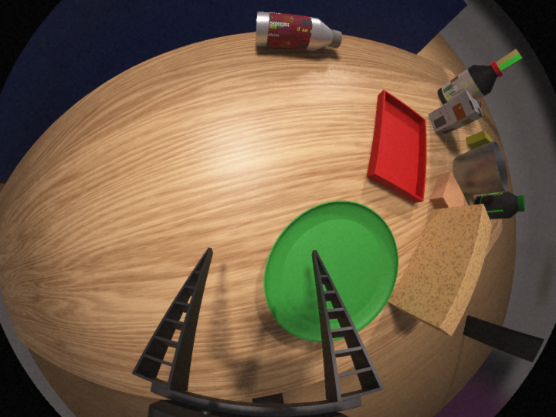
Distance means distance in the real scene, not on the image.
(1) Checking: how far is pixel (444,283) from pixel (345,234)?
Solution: 13 centimeters
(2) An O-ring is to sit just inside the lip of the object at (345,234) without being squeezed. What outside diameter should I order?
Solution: 15 centimeters
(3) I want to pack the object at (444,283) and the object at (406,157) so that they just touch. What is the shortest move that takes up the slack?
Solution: 4 centimeters
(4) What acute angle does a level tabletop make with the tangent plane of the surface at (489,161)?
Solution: 89°
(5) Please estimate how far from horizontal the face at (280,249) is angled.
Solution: 22°
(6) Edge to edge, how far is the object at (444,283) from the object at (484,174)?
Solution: 9 centimeters
